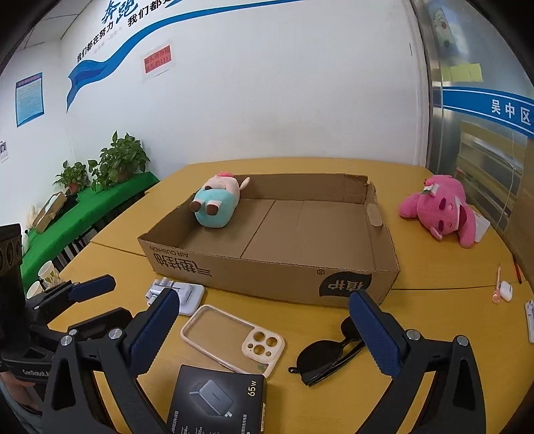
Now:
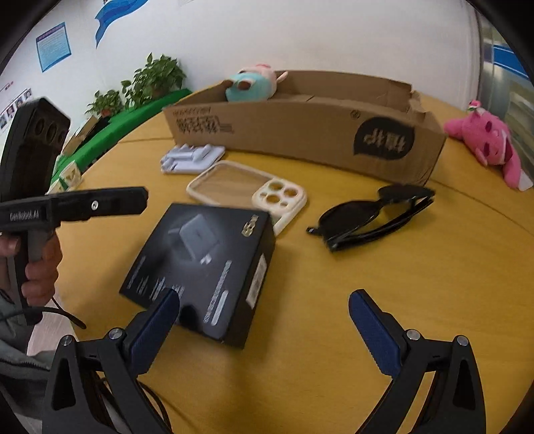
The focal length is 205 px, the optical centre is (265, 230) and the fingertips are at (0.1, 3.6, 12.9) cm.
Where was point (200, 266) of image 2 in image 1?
[225, 418]
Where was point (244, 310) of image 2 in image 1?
out of view
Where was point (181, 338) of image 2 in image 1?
out of view
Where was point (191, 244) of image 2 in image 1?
[212, 404]
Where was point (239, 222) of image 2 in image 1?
[242, 385]
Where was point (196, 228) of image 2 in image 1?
[212, 391]
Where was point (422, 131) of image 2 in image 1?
[377, 274]
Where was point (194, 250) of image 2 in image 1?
[217, 408]
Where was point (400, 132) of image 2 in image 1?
[359, 279]
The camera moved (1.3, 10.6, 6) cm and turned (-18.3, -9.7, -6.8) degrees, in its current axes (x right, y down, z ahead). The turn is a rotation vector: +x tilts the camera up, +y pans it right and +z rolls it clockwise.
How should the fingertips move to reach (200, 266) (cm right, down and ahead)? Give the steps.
In image 1: (225, 418)
Lens distortion: too large to triangulate
Depth ≈ 13.2 cm
Right of the camera ≈ -4.4 cm
Down from the camera ≈ 2.4 cm
From the fingertips = (right, down, depth) − fingertips = (-4.4, 2.4, 13.2) − (0.1, 3.6, 12.9) = (-4.5, -1.2, 0.3) cm
Would closing now pinch that exact spot? maybe
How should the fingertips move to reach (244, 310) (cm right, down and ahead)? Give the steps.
In image 1: out of view, so can't triangulate
Depth ≈ 12.6 cm
Right of the camera ≈ -1.3 cm
Down from the camera ≈ 5.3 cm
From the fingertips = (right, down, depth) − fingertips = (-1.3, 5.3, 12.6) − (0.1, 3.6, 12.9) = (-1.4, 1.7, -0.3) cm
Would closing now pinch that exact spot? maybe
